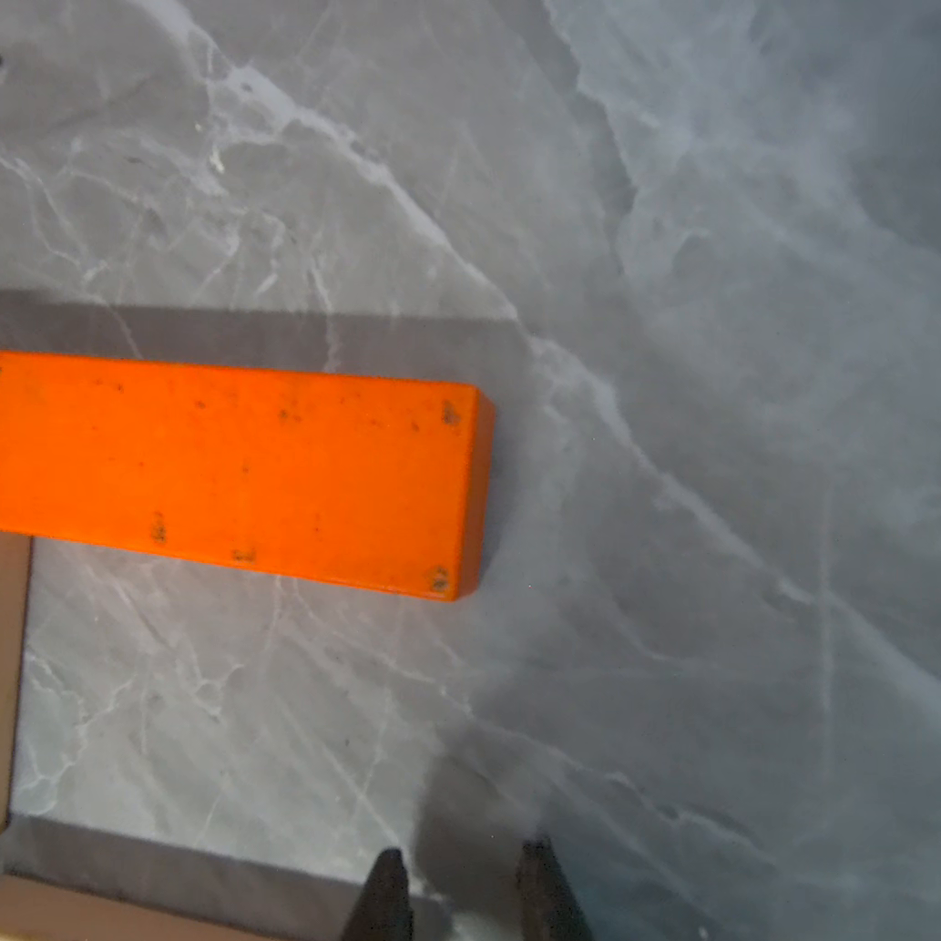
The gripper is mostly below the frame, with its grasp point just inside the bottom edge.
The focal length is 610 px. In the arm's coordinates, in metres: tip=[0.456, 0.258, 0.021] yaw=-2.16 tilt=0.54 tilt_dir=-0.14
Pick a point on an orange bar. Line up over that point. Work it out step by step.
Orange bar: at (224, 472)
Going straight down, the gripper lands at: (477, 867)
Error right in the picture ≈ -0.036 m
Error up in the picture ≈ 0.060 m
Picture right, in the arm's axes = (cos(yaw), sin(yaw)) = (cos(-2.16), sin(-2.16)) = (-0.556, -0.831)
Picture up, in the arm's axes = (-sin(yaw), cos(yaw)) = (0.831, -0.556)
Move = error right * picture right + error up * picture up = -0.036 * (-0.556, -0.831) + 0.060 * (0.831, -0.556) = (0.070, -0.003) m
New position = tip + move = (0.456, 0.258) + (0.070, -0.003) = (0.526, 0.255) m
Distance to move = sqrt(0.070^2 + (-0.003)^2) = 0.070 m
Lined up to begin with (within 0.02 m)? 0.070 >= 0.02, so no
